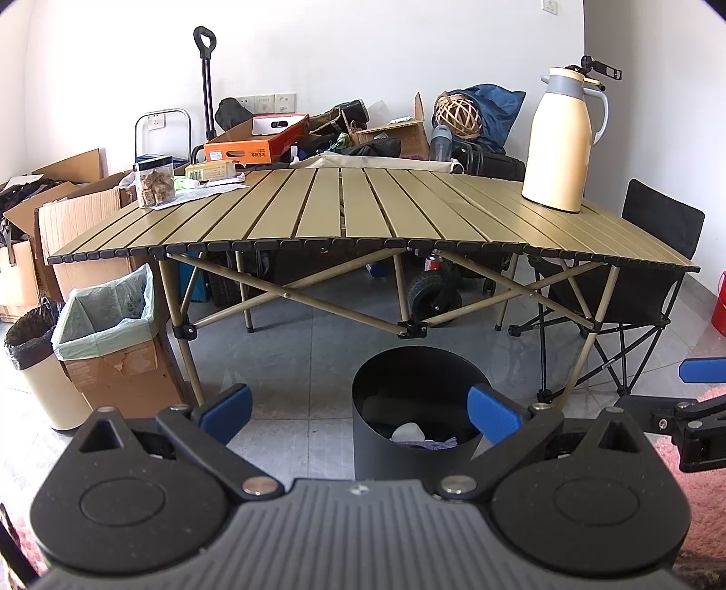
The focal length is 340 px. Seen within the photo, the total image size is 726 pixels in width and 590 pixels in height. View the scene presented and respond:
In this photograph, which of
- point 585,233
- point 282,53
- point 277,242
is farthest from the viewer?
point 282,53

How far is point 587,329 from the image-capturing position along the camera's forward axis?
1.877 ft

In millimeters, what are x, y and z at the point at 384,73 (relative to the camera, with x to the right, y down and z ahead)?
(94, -943, 1165)

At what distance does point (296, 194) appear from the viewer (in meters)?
0.577

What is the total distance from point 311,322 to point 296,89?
3.114ft

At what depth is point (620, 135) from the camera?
1.670 meters

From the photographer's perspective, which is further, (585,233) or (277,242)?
(585,233)

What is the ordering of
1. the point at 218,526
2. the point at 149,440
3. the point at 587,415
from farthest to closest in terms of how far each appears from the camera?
the point at 587,415, the point at 149,440, the point at 218,526

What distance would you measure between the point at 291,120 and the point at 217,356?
2.718ft

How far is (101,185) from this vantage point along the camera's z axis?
1.015 meters

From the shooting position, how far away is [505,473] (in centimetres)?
6.2

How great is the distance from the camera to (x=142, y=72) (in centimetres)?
101.2

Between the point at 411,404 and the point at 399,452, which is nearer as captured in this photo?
the point at 399,452

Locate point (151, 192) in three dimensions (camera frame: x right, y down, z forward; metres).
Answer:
(-0.406, -0.214, 0.540)

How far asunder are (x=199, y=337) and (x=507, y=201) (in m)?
0.962

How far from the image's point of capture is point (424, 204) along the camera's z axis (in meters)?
0.542

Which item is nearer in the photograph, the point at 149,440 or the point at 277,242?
the point at 149,440

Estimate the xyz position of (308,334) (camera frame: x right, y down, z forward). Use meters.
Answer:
(-0.163, 0.098, 1.043)

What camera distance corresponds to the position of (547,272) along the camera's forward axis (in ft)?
2.864

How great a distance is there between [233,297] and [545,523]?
3.985 ft

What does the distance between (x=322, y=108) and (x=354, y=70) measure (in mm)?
212

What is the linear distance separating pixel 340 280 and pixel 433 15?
1.238 metres

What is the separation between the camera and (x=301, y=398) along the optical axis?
2.684 ft
